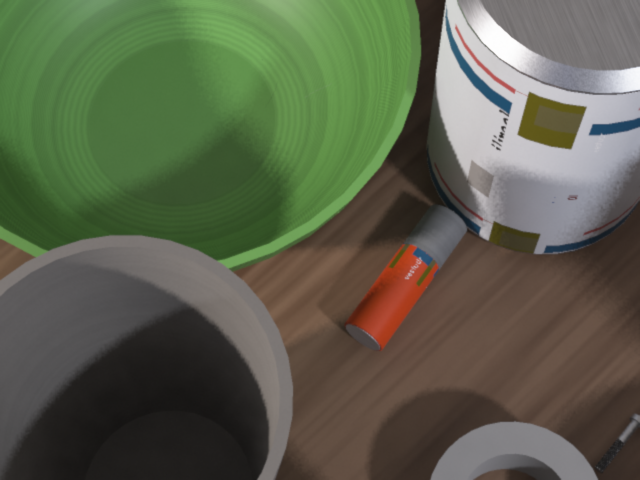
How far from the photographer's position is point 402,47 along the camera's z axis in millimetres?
381

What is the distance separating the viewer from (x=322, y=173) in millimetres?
397

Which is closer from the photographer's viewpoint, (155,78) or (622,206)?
(622,206)

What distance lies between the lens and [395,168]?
1.366 feet

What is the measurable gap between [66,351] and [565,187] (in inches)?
5.80

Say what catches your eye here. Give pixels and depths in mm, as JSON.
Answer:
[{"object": "bolt", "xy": [619, 443], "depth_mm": 373}]

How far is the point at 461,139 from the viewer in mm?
361

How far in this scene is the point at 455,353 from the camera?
389 millimetres

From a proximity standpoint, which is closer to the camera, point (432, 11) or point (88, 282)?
point (88, 282)

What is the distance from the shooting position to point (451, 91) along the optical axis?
0.35m

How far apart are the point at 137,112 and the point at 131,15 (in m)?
0.04

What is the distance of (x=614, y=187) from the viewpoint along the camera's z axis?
1.179 feet

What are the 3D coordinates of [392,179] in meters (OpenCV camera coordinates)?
(0.024, -0.020, 0.415)

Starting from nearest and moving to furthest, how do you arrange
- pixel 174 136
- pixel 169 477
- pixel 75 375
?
pixel 75 375, pixel 169 477, pixel 174 136

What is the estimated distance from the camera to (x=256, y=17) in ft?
1.42

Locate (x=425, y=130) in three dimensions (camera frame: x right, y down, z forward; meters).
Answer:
(0.036, -0.038, 0.422)

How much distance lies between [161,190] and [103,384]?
8.3cm

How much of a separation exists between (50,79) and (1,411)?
0.490 ft
